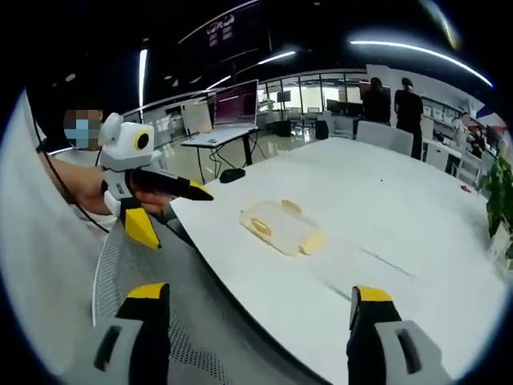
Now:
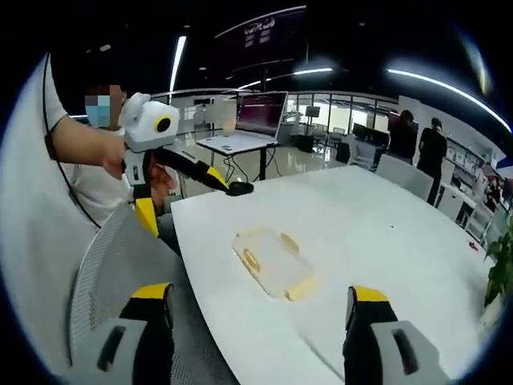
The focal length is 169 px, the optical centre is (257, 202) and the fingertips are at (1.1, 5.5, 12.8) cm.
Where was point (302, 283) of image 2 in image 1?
[312, 238]
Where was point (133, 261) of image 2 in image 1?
[148, 255]
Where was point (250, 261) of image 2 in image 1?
[260, 228]
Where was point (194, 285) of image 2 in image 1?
[212, 265]
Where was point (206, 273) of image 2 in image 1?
[221, 250]
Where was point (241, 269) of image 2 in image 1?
[252, 238]
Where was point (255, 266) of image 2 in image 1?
[265, 231]
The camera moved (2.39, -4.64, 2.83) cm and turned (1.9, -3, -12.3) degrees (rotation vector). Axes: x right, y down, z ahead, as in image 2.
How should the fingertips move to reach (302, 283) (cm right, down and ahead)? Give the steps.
Match in image 1: (312, 238)
Lens distortion: too large to triangulate
Estimated depth ≈ 28.9 cm
Right of the camera ≈ 8.6 cm
Down from the camera ≈ 15.3 cm
From the fingertips = (right, down, depth) - fingertips = (8.6, 15.3, 28.9) - (1.1, 5.5, 12.8) = (7.5, 9.8, 16.1) cm
Would closing now pinch that exact spot? no
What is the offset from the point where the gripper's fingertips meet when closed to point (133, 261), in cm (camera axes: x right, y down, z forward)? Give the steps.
Match in image 1: (148, 255)
Lens distortion: too large to triangulate
Estimated depth ≈ 19.7 cm
Right of the camera ≈ -19.0 cm
Down from the camera ≈ 9.0 cm
From the fingertips = (right, down, depth) - fingertips = (-19.0, 9.0, 19.7) - (1.1, 5.5, 12.8) = (-20.1, 3.5, 6.9) cm
Would closing now pinch that exact spot? no
